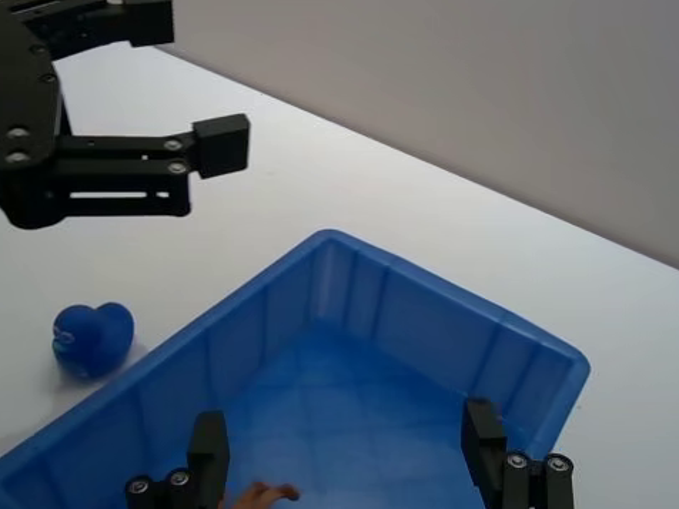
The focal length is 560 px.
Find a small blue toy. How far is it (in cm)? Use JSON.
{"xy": [92, 344], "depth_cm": 32.4}
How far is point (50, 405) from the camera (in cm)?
32.5
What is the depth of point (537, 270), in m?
0.473
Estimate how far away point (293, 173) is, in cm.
55.2
